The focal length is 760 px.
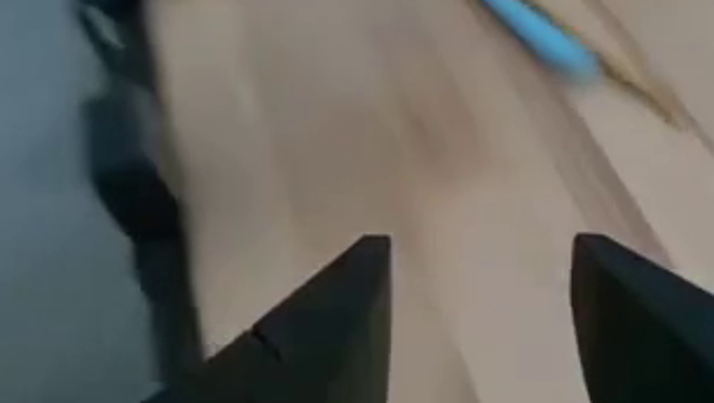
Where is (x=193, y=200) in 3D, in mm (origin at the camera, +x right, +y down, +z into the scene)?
(-71, -1, 339)

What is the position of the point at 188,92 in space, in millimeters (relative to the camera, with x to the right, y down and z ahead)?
(-82, -54, 376)

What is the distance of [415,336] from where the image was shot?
0.291 metres

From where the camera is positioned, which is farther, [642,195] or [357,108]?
[357,108]

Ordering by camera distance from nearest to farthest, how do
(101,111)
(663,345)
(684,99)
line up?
(663,345) → (101,111) → (684,99)

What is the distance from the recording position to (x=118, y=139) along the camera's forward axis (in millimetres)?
296

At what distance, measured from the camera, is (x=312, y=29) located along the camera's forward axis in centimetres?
39.3

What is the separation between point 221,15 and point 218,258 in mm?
151

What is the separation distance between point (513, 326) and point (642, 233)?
0.222ft

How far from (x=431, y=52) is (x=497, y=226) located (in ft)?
0.347

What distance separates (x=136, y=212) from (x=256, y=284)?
5.6 centimetres

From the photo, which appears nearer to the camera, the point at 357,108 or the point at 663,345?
the point at 663,345

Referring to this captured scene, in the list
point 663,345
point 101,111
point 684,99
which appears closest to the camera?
point 663,345

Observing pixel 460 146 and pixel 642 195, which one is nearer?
pixel 642 195

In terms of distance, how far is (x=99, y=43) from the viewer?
404mm

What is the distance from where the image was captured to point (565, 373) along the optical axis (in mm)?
276

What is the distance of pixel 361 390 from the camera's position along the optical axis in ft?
0.265

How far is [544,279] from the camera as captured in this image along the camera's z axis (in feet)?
0.975

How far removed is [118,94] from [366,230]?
114 millimetres

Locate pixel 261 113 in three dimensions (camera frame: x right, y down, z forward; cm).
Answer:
(-4.5, -4.3, 36.4)

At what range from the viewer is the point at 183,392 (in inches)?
2.57

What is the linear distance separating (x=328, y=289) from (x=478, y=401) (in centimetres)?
20.3

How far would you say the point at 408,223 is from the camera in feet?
1.048
